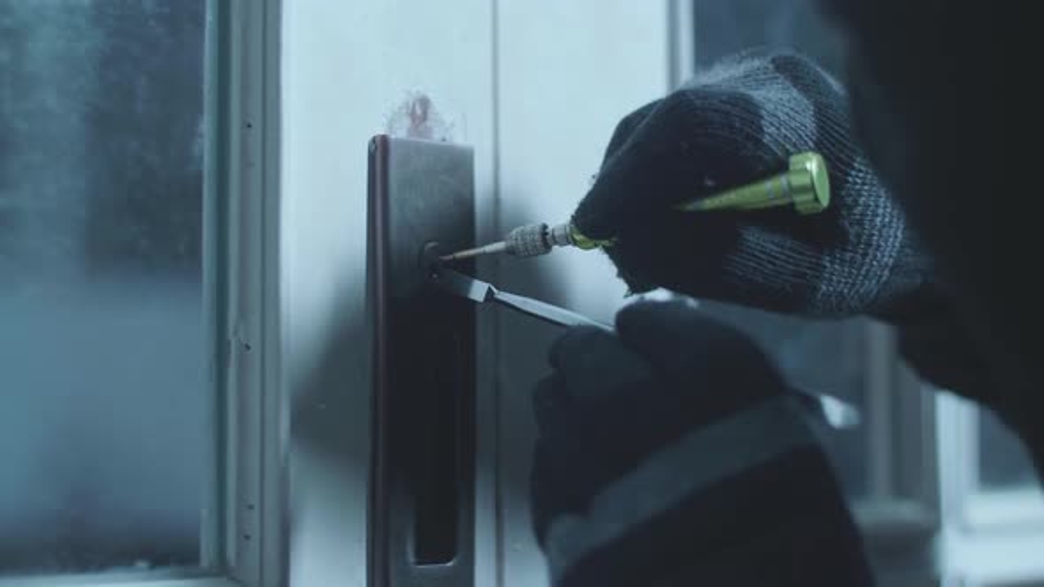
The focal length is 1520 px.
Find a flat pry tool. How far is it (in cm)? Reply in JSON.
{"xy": [570, 317], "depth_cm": 58.2}
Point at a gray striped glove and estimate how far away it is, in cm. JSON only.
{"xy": [740, 152], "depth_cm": 51.5}
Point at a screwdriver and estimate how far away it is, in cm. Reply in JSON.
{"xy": [738, 198], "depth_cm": 51.5}
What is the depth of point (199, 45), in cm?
60.9
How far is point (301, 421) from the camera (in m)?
0.576
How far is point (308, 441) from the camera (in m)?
0.577
